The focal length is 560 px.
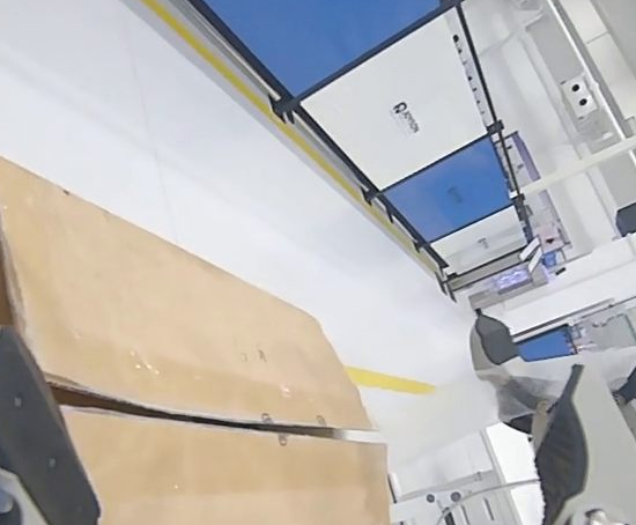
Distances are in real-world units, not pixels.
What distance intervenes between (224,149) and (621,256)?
5402 millimetres

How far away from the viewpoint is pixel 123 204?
1655mm

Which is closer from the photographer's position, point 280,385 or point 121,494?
point 121,494

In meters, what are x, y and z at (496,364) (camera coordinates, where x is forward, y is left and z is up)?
(0.384, -0.125, -0.072)

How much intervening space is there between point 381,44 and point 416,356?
203.9 cm

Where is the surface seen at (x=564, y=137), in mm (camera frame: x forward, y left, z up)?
(6594, -2797, 1406)

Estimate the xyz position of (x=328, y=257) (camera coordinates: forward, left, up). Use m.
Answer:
(3.135, -0.064, 0.023)

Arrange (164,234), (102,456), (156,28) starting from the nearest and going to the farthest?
(102,456)
(164,234)
(156,28)

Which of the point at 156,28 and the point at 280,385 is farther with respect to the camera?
the point at 156,28

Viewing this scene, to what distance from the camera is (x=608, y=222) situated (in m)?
6.674

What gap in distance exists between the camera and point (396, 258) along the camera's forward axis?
450.0cm

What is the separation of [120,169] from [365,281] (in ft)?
6.962

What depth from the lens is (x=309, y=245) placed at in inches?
115.82

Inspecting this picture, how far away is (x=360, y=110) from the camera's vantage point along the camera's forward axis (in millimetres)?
3483

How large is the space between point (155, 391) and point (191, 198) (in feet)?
6.046

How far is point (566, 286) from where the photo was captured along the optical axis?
6.589 m

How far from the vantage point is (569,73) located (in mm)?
6472

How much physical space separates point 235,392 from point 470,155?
13.465 ft

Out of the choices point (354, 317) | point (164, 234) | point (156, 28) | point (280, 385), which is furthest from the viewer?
point (354, 317)

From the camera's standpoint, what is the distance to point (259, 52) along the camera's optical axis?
9.638 ft

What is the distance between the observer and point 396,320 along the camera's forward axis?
12.516 ft

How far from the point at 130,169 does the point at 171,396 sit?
1.635 m
